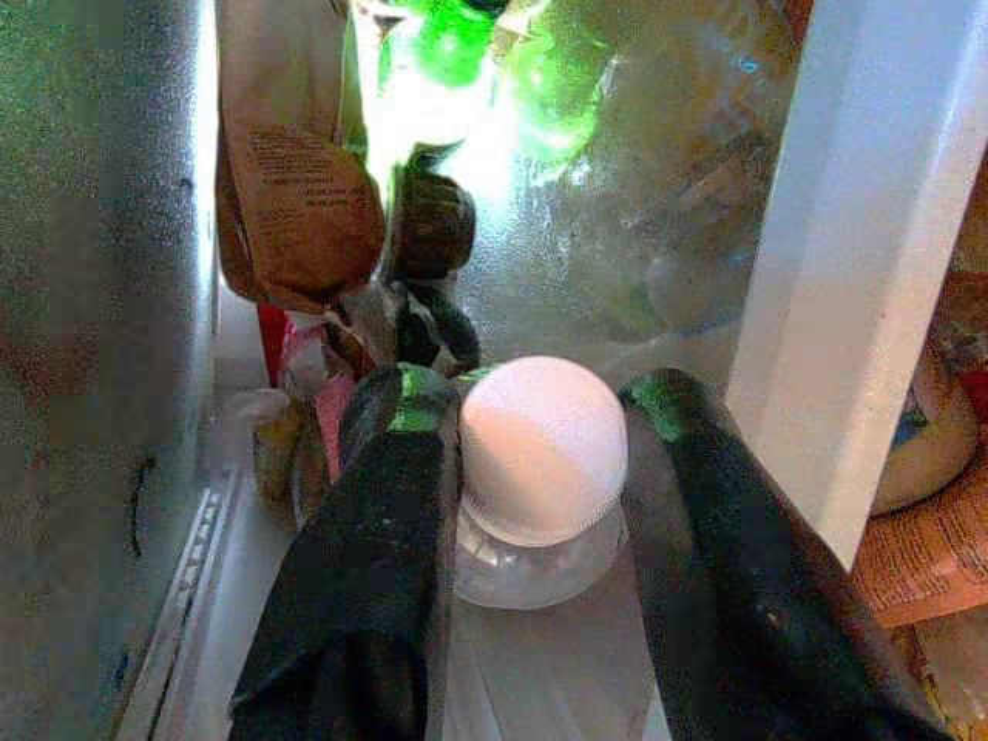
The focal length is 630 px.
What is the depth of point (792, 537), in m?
0.062
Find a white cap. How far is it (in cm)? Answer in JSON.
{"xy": [544, 436], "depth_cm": 9.3}
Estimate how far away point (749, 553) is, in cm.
6.1
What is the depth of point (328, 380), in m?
0.354
